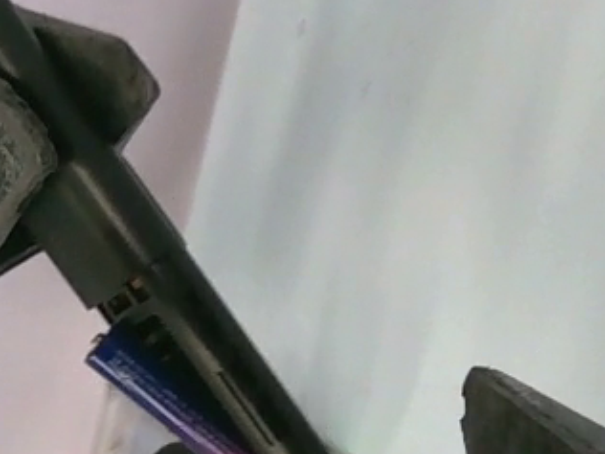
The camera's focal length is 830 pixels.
Operator: Quick one: depth of the blue-purple battery @ x=173, y=403 (centimetres)? Leave out the unit.
Robot: 15.6
Operator: Quick one: depth of the remote @ x=115, y=215 (centimetres)? Leave out the unit.
Robot: 14.6
Operator: Quick one: depth of pixel x=550, y=384 (centimetres)? Leave out the unit.
Robot: 45.5
Operator: Quick one: depth of pixel x=330, y=330 (centimetres)? Leave out the unit.
Robot: 58.2
Operator: Quick one: depth of pixel x=517, y=20 (centimetres)? Leave out the unit.
Robot: 50.2
Operator: Quick one: depth of pixel x=148, y=171 (centimetres)? Leave out the unit.
Robot: 77.4
Operator: Determine the additional camera distance of pixel x=573, y=322 over pixel x=508, y=395. Answer in centimetres. Leave out the unit.
Robot: 32.0
